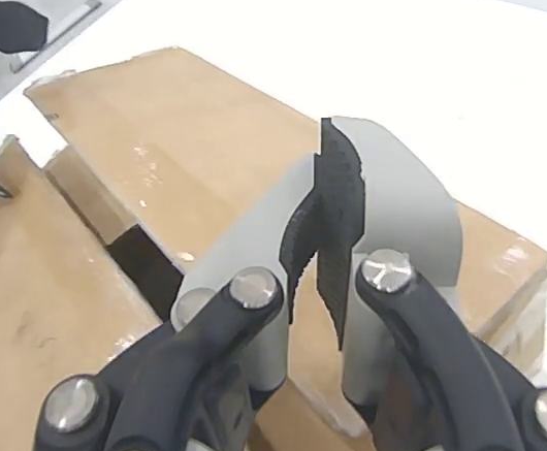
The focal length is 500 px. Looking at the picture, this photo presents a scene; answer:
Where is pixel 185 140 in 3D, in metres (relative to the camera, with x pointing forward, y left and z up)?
(0.272, 0.049, 0.045)

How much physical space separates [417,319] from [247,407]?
0.114 feet

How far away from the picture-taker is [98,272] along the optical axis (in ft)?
0.87

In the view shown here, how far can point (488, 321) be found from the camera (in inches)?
7.15

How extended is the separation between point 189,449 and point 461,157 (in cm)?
39.9

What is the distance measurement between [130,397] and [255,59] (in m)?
0.57

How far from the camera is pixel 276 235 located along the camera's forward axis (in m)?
0.10

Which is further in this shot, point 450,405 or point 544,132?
point 544,132

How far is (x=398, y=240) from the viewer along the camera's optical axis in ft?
0.31

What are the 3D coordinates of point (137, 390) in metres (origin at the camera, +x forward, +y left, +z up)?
(0.074, 0.019, -0.023)

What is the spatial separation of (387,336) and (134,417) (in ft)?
0.13

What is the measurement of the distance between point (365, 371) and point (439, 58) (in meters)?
0.46

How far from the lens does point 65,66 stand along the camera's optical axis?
775 millimetres

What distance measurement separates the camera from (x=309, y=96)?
1.744 ft

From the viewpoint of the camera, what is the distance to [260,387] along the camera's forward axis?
95 millimetres

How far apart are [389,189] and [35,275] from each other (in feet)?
0.81

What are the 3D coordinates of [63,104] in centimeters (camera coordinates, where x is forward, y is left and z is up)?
(32.0, 13.4, 7.6)

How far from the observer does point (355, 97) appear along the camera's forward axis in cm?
50.4

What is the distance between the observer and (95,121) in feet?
0.98
